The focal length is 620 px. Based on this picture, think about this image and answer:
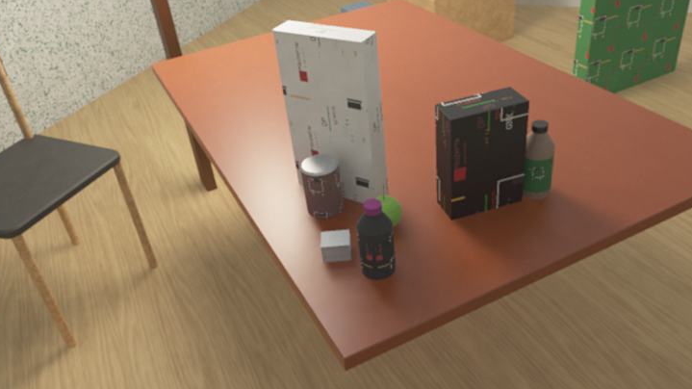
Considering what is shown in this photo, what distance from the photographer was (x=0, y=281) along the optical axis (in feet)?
7.139

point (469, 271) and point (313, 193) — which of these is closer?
point (469, 271)

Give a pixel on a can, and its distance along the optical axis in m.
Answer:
(321, 186), 1.169 m

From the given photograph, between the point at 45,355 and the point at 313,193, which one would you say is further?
the point at 45,355

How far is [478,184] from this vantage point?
1146 millimetres

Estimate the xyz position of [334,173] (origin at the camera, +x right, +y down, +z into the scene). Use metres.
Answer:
(-0.022, -0.039, 1.169)

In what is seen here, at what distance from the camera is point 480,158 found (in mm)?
1115

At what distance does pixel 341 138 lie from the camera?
1.185 m

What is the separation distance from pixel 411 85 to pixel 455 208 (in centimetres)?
61.2

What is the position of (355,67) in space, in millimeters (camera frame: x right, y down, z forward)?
(17, -221, 1075)

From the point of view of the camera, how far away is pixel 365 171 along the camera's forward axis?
3.930 ft

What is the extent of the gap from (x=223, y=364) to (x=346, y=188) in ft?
2.610

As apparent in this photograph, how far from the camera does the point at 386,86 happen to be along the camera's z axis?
1690mm

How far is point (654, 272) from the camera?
189.4 centimetres

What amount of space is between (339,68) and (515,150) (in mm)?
354

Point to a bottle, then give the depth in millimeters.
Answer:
(375, 242), 1012 millimeters

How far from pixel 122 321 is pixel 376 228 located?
1.260 m

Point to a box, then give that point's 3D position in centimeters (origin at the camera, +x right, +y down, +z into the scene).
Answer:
(480, 151), at (24.2, -7.7, 110.7)

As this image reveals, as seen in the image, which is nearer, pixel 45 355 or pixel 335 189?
pixel 335 189

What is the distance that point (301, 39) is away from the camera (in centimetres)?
110.8
